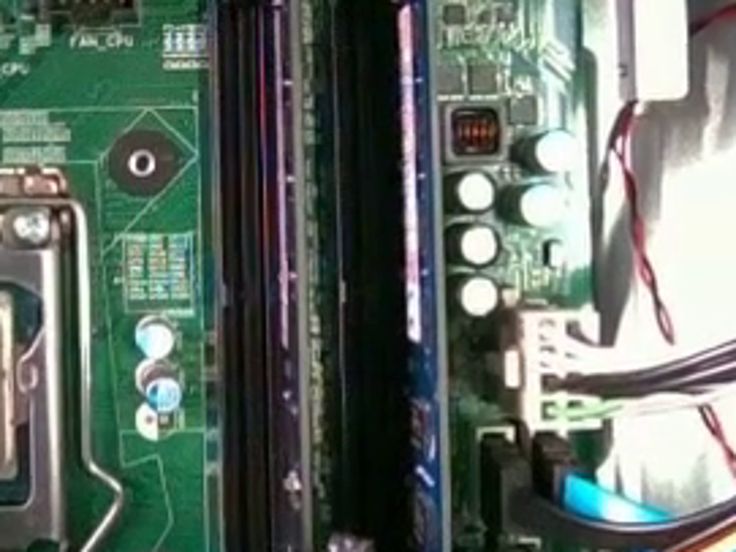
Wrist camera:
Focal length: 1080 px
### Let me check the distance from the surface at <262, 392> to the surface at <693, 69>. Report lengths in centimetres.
That's roughly 10.7cm.

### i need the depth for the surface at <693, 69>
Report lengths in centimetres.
It's about 21.9cm away.

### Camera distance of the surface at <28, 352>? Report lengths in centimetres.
Somewhere near 18.2cm.

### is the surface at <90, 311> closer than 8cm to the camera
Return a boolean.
false

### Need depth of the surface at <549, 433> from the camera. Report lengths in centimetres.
It's about 18.8cm away.

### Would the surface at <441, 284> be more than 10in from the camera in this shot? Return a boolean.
false

